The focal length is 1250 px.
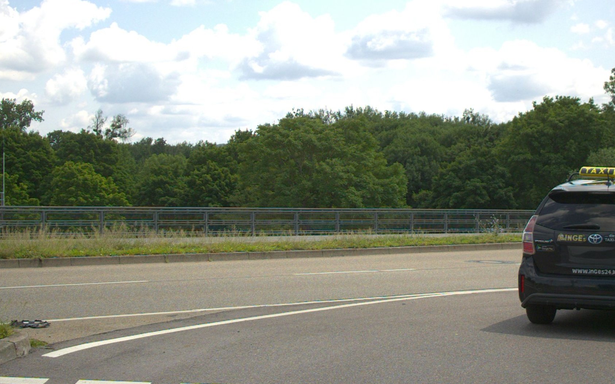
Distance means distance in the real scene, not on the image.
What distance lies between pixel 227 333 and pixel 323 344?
40.2 inches

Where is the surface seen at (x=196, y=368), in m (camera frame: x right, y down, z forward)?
(-0.85, 1.36, 9.64)

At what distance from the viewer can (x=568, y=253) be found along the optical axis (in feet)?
39.2

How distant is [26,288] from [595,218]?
777 cm

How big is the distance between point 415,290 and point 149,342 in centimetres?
692

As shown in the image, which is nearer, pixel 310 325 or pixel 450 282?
pixel 310 325

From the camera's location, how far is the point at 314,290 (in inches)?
662

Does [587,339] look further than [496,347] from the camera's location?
Yes

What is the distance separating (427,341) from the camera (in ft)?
38.8

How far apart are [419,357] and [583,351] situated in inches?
67.6

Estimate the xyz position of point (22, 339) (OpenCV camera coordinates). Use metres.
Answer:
(-2.25, 1.16, 9.87)

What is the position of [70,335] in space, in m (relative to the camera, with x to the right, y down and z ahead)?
(-2.12, 1.27, 11.16)

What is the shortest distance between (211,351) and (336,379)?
63.3 inches

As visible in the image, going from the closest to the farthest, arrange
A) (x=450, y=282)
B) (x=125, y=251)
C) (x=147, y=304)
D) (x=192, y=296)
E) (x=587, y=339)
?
(x=587, y=339) → (x=147, y=304) → (x=192, y=296) → (x=450, y=282) → (x=125, y=251)

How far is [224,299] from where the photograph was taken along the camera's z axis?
1523 centimetres

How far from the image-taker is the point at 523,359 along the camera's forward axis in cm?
1070

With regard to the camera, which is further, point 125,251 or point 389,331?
point 125,251

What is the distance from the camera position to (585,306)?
1190 centimetres

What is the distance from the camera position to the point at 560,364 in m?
10.5

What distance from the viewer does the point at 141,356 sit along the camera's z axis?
396 inches

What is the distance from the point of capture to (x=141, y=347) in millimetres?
10539

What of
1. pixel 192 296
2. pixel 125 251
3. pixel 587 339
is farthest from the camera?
pixel 125 251

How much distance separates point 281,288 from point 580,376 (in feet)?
24.7
